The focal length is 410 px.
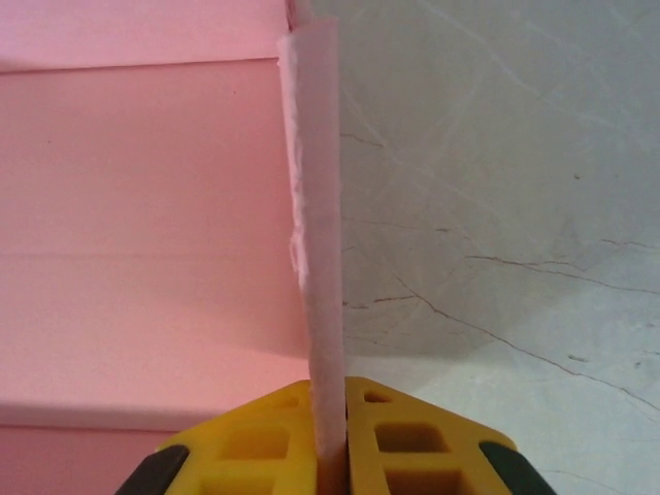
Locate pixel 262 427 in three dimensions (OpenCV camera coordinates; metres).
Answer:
(-0.011, 0.031, 0.071)

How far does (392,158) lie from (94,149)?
2.60 inches

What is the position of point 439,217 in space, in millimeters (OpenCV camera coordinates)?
(25, -7, 89)

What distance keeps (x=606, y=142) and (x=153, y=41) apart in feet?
0.304

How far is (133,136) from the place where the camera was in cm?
8.8

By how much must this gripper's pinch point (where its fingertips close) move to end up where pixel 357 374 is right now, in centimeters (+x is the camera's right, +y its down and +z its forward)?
(0.7, -0.2, 1.4)

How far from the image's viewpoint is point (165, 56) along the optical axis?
82 mm

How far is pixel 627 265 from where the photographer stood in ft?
0.291

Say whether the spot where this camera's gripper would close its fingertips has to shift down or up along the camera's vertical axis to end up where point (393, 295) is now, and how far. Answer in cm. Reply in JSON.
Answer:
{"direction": "up", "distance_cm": 2.4}

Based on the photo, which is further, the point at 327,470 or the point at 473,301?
the point at 473,301

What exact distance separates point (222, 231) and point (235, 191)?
0.010m

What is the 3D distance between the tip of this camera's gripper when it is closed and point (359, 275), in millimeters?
30

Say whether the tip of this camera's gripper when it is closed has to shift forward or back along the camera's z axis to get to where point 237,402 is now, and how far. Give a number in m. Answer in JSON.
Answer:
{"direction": "forward", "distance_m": 0.019}

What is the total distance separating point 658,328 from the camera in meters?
0.093

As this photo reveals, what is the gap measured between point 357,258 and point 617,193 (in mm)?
56

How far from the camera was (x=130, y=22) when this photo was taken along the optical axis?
0.258ft

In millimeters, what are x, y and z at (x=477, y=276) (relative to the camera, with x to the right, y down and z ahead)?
(35, 6, 93)

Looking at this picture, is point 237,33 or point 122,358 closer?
point 237,33

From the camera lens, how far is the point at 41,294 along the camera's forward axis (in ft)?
0.338

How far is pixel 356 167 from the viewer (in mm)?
87

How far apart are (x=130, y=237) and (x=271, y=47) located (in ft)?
0.177

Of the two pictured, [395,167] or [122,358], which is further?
[122,358]

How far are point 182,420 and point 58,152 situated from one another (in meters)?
0.077

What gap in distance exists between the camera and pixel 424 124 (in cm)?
8.2

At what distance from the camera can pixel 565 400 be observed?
0.340ft
